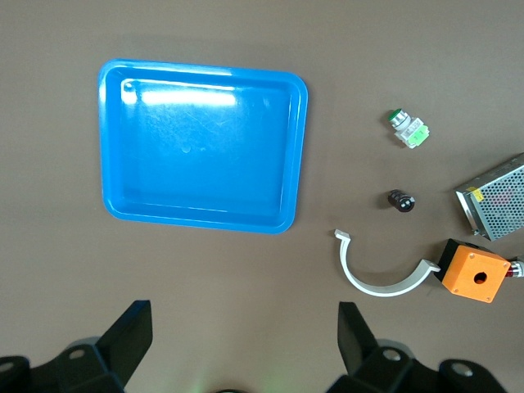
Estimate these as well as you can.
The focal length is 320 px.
what's the forward distance to the blue tray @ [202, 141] from the fingertips along the tool axis
Report lengths in meters. Answer: About 0.391 meters, forward only.
find the forward offset of the capacitor @ [399, 200] from the fingertips along the tool axis
Report lengths in meters. Answer: Roughly 0.351 meters ahead of the tips.
how far should the hand go to the side and up or down to be in front of the capacitor @ [399, 200]
Report lengths in meters. Answer: You'd go 0.227 meters to the right and 0.031 meters up.
